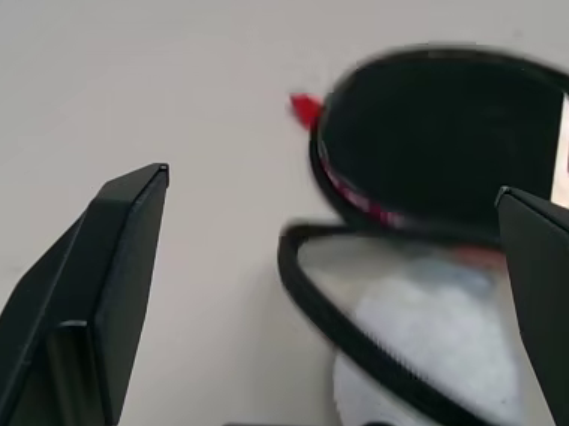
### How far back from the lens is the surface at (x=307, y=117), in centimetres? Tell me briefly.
I'd say 38.5 centimeters.

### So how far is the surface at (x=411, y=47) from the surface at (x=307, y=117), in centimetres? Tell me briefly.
Close to 9.6 centimeters.

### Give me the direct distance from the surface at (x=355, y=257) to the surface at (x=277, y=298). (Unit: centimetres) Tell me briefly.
Looks like 4.9 centimeters.

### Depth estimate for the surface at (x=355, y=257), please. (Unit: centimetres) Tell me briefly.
The depth is 33.7 centimeters.

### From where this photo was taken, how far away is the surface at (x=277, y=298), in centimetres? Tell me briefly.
Maybe 33.0 centimeters.

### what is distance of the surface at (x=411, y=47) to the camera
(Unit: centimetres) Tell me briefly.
Close to 41.2 centimeters.

